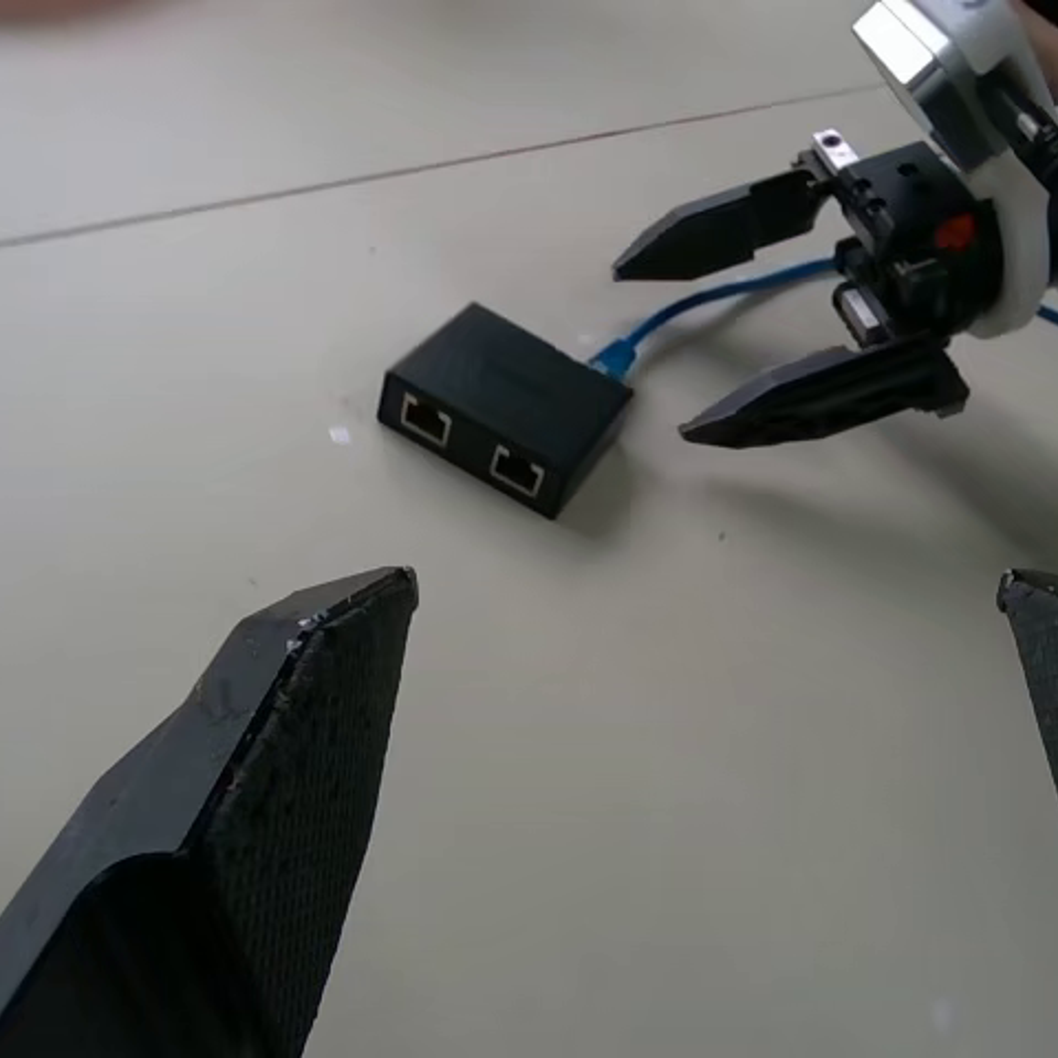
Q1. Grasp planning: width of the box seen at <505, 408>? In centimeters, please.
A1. roughly 5.5 cm

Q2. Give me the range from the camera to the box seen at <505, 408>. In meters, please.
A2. roughly 0.223 m

